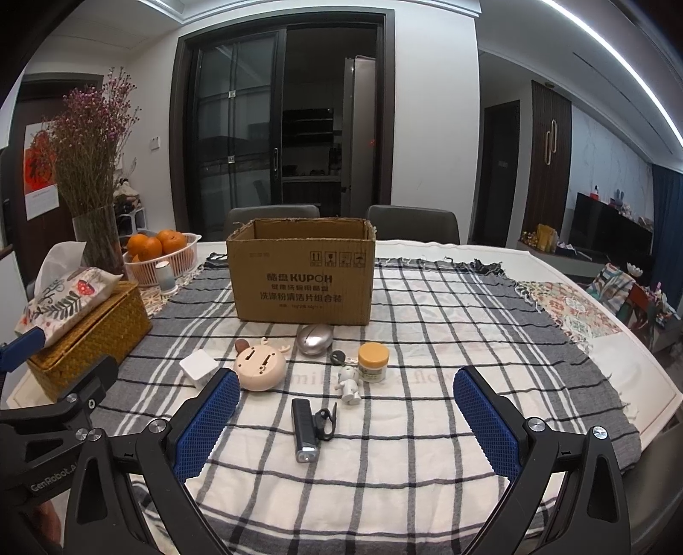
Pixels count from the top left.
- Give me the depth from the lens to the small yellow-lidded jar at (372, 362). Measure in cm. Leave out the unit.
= 31.4
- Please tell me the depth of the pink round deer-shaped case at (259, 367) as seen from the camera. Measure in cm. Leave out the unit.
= 30.3
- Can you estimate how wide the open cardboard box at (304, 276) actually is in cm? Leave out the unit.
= 22.6
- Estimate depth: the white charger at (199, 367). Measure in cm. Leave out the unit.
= 30.6
